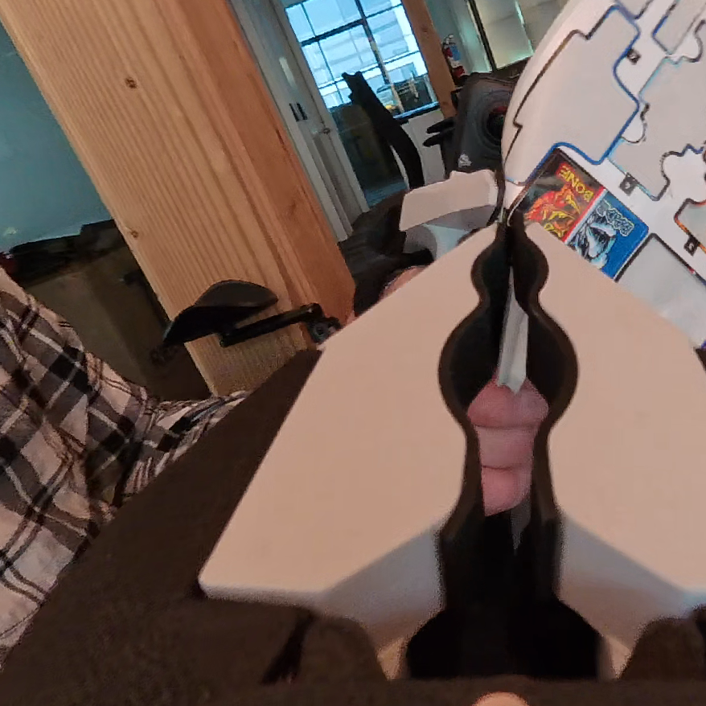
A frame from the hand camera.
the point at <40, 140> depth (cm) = 288.4
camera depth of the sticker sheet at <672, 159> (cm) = 14.0
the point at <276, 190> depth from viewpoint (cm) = 78.9
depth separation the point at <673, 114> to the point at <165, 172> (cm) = 62.8
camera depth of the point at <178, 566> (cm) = 7.4
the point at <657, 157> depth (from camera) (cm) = 14.0
